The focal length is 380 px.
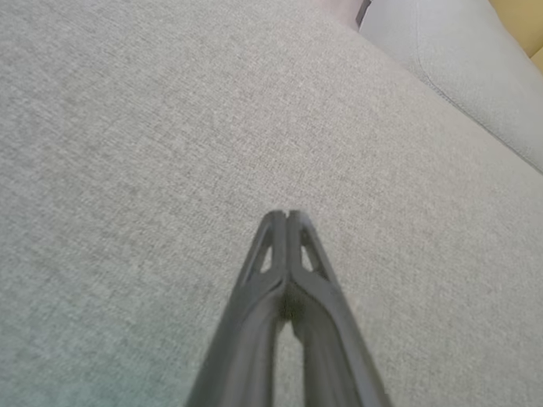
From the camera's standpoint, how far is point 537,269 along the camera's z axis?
0.24 meters

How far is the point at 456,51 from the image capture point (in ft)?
2.17

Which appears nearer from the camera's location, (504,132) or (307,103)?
(307,103)

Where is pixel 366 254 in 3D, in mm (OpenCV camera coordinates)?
(43, 23, 174)

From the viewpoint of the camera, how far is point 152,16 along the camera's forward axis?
0.649ft

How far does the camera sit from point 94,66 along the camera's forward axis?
160mm

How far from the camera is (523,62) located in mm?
936

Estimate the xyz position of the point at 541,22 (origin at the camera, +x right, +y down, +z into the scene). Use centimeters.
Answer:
(109.5, -73.7, 146.8)

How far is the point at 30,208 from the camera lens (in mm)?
120

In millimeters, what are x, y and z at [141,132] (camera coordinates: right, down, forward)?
(-51, -28, 153)

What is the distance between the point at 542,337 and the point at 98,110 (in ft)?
0.81

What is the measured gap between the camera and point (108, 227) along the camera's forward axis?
0.419 ft

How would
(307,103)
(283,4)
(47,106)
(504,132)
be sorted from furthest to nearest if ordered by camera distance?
(504,132)
(283,4)
(307,103)
(47,106)

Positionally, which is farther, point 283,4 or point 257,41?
point 283,4

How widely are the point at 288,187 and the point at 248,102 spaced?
0.05 metres

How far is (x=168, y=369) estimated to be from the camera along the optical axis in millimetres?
116

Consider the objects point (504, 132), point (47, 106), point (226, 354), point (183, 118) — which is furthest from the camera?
point (504, 132)

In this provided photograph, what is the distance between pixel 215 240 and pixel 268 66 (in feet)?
0.41

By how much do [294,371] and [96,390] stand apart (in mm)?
61

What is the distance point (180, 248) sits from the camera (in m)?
0.14

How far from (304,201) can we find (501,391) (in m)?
0.12

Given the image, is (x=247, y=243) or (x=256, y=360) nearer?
(x=256, y=360)

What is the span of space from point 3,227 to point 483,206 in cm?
26.1
